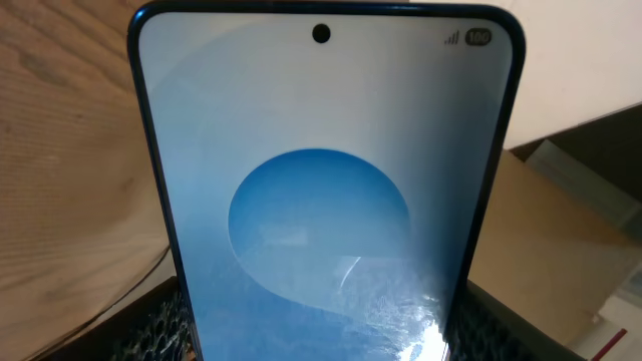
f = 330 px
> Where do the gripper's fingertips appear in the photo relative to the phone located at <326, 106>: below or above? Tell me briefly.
In the photo, the gripper's fingertips are below the phone located at <326, 106>.
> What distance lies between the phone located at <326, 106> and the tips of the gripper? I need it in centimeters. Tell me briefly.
Right now, the phone located at <326, 106> is 5.6 cm from the gripper tips.
